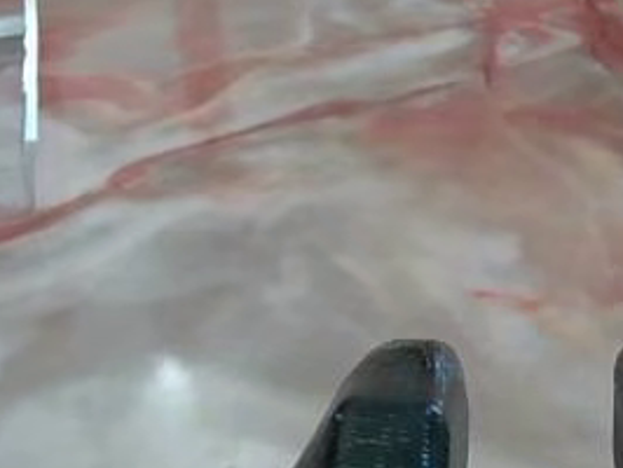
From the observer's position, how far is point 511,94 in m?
0.31

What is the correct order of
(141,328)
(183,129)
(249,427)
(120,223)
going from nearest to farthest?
(249,427)
(141,328)
(120,223)
(183,129)

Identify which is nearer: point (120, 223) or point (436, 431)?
point (436, 431)

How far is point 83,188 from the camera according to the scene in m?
0.28

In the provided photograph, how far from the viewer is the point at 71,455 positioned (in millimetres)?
186

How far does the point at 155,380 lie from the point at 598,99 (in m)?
0.18

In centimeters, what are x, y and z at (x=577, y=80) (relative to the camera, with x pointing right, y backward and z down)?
(9.0, -32.1, -5.3)

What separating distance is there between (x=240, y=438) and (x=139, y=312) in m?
0.05

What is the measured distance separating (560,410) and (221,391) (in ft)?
0.22

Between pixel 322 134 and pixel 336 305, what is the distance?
3.62 inches

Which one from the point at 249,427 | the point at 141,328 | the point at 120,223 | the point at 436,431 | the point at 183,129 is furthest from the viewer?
the point at 183,129

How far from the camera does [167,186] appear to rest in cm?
27.6

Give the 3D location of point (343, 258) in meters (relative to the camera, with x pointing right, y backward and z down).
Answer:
(0.008, -0.235, 0.006)

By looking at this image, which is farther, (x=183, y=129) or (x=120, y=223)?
(x=183, y=129)

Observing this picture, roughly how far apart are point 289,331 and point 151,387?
0.03 metres

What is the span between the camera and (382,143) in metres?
0.29

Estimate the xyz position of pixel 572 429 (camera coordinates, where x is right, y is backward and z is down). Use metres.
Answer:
(0.049, -0.176, 0.037)

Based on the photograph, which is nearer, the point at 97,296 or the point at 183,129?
the point at 97,296

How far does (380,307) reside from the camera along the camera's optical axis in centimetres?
21.6

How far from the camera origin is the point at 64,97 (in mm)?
337

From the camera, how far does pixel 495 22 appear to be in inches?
14.79

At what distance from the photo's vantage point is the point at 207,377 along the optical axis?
0.20 meters

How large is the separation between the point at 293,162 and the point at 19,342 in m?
0.10
